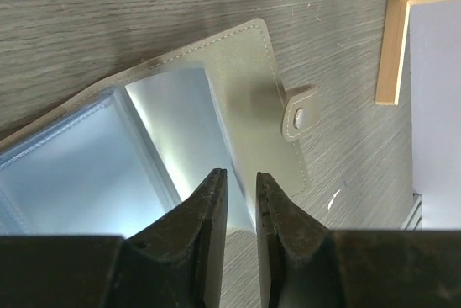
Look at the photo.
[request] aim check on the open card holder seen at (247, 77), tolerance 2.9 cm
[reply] yes
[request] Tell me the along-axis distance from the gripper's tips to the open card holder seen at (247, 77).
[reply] 49 mm more.
